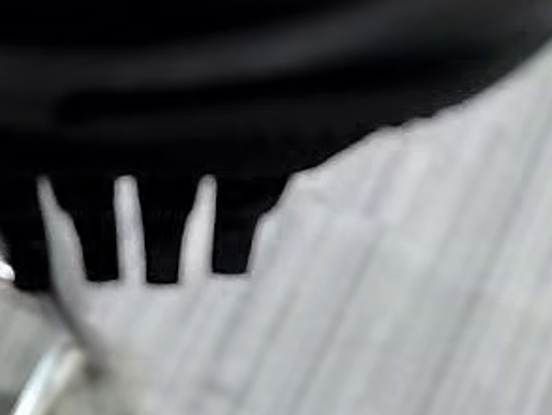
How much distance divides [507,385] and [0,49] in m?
0.67

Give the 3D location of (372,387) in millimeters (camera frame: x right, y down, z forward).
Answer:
(100, 190, 605)

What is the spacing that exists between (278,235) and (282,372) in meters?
0.15

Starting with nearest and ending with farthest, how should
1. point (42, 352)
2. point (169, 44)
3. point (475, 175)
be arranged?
point (169, 44) → point (42, 352) → point (475, 175)

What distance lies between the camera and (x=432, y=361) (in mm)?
628

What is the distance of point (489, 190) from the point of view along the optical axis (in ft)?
2.33

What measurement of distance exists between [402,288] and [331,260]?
82 millimetres

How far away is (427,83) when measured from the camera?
2.55 inches

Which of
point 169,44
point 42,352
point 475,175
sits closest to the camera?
point 169,44

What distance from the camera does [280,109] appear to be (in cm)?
6.4

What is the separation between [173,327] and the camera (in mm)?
585

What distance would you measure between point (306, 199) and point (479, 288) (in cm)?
20.8

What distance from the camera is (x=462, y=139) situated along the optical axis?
0.73 metres

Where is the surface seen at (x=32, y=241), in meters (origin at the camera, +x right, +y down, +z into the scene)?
(-0.053, 0.007, 0.118)

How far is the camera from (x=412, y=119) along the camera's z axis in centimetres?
7.0

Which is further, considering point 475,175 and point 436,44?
point 475,175

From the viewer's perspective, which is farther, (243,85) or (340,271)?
(340,271)

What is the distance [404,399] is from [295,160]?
58.7cm

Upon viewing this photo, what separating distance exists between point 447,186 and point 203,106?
0.67 meters

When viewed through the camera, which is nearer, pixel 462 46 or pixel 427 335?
pixel 462 46

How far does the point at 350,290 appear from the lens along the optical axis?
0.64 meters

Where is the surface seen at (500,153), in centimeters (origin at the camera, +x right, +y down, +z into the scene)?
(24.9, -5.7, 73.1)

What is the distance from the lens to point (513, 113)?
75.3 centimetres
